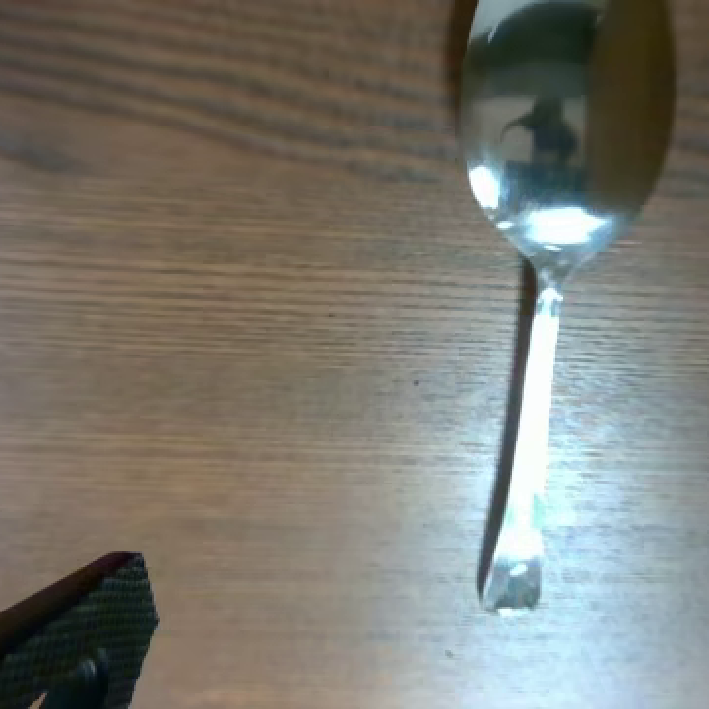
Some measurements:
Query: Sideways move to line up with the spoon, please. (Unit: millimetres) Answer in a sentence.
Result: The lateral offset of the spoon from the gripper fingertips is 23 mm right.
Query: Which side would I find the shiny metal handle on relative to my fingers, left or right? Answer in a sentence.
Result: The shiny metal handle is positioned to the gripper's right.
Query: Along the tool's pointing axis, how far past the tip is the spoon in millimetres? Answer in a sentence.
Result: Projected onto the approach axis, the distance from the fingertips to the spoon comes to 67 mm.
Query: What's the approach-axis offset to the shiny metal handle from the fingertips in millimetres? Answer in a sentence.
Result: Looking down the gripper's axis, the fingertips are behind the shiny metal handle by 79 mm.
